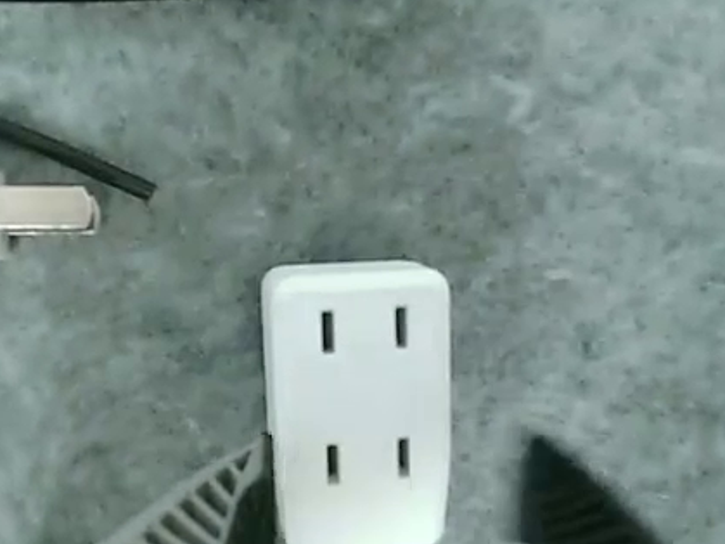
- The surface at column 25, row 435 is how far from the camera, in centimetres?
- Depth: 13.5 centimetres.
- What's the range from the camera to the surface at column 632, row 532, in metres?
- It's 0.101 metres away.
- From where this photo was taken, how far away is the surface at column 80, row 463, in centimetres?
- Roughly 13.7 centimetres from the viewpoint.
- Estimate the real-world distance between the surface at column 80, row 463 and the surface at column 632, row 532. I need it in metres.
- Close to 0.092 metres.
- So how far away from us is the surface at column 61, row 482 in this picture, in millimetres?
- Looks like 137 millimetres.
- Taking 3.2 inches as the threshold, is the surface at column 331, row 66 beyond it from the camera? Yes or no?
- Yes
